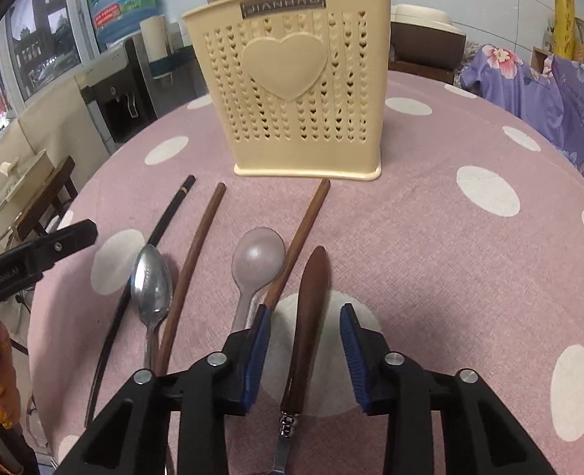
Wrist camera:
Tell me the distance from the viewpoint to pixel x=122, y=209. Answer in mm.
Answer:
approximately 234 mm
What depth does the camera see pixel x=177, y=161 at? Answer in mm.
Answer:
approximately 275 mm
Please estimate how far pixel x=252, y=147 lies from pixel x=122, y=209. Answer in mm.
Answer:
approximately 163 mm
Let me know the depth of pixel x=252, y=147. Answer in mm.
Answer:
approximately 205 mm
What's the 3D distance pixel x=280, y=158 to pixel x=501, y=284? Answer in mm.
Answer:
approximately 194 mm
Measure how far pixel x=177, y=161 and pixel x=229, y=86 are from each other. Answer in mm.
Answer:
approximately 149 mm
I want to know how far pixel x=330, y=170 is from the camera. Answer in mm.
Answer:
approximately 204 mm
